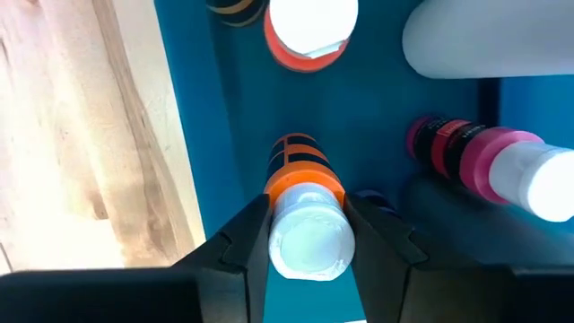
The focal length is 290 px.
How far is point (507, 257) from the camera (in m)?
0.12
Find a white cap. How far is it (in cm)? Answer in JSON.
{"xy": [311, 237], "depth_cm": 8.6}
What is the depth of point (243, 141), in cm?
20.0
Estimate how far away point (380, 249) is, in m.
0.07
